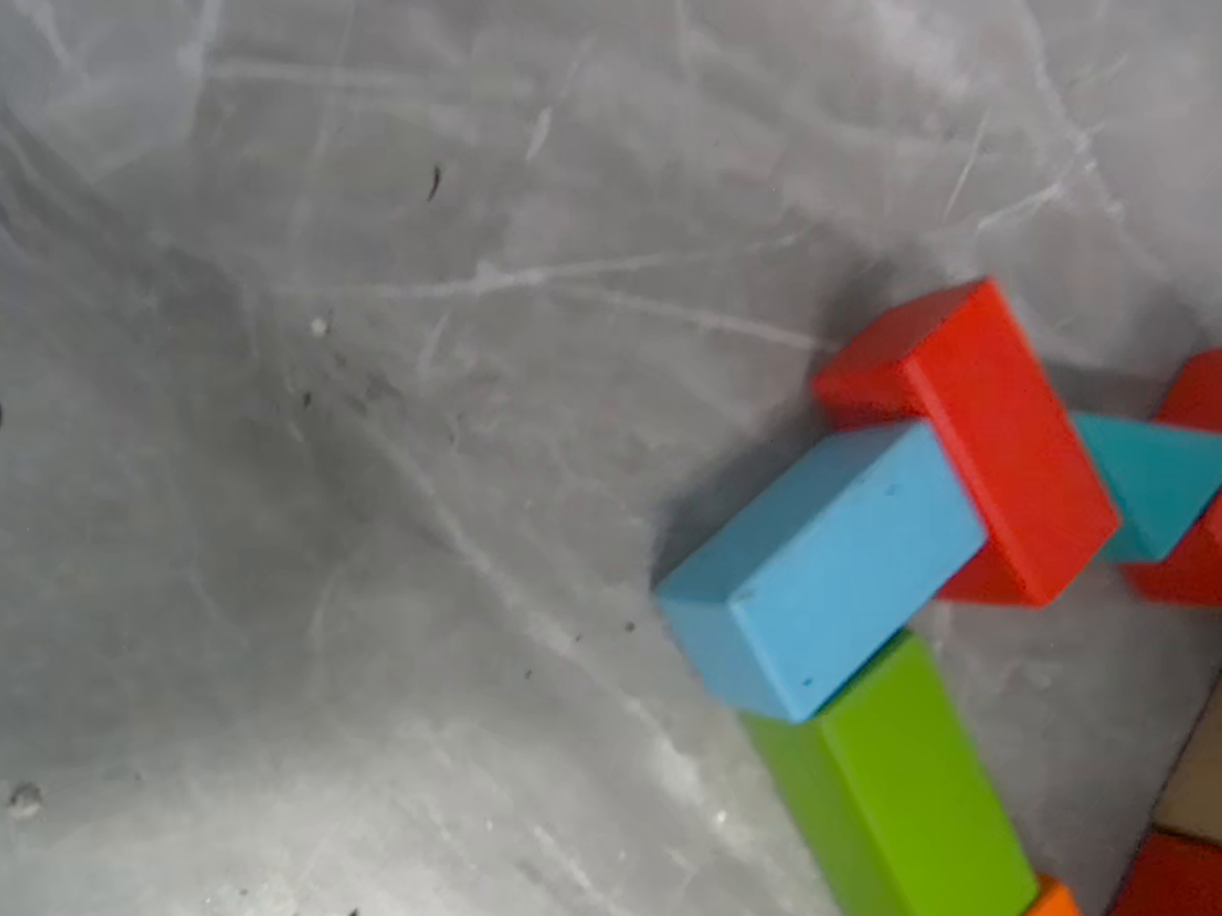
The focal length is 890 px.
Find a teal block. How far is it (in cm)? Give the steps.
Location: (1160, 463)
Edges: (1144, 563), (1161, 424)
Apparent size = √((1161 − 1144)² + (563 − 424)²) = 140 px
Actual size ≈ 2.9 cm
Depth = focal length × actual size ÷ apparent size = 890 × 2.9 ÷ 140 = 18.4 cm
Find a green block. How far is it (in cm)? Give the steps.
Location: (878, 771)
Edges: (818, 863), (984, 776)
Apparent size = √((984 − 818)² + (863 − 776)²) = 187 px
Actual size ≈ 3.8 cm
Depth = focal length × actual size ÷ apparent size = 890 × 3.8 ÷ 187 = 18.1 cm
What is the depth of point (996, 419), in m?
0.179
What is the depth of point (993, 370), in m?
0.179
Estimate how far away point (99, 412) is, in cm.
15.5
